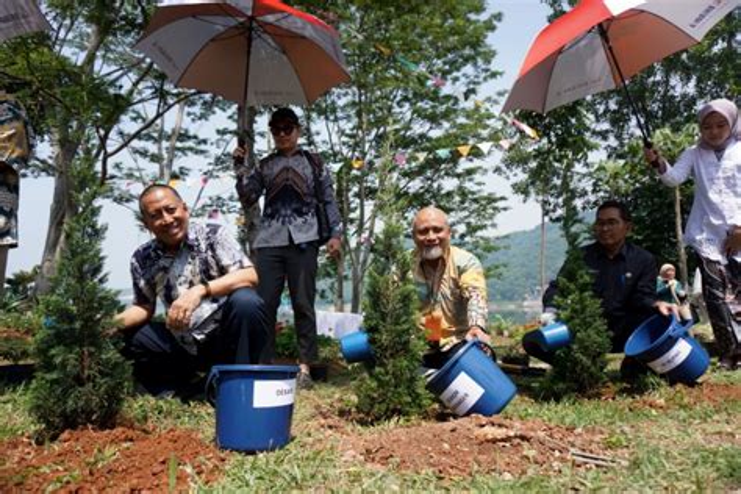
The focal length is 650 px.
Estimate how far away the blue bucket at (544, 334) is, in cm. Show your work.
Edges: (525, 344), (567, 326)
Actual size ≈ 24.8 cm
Size in the image = √((567 - 525)² + (344 - 326)²) = 46 px
Depth = focal length · actual size / size in the image = 650 · 24.8 / 46 = 350.4 cm
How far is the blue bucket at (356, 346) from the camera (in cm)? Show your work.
Edges: (339, 346), (372, 346)
Actual size ≈ 15.7 cm
Size in the image = 372 - 339 = 33 px
Depth = focal length · actual size / size in the image = 650 · 15.7 / 33 = 309.2 cm
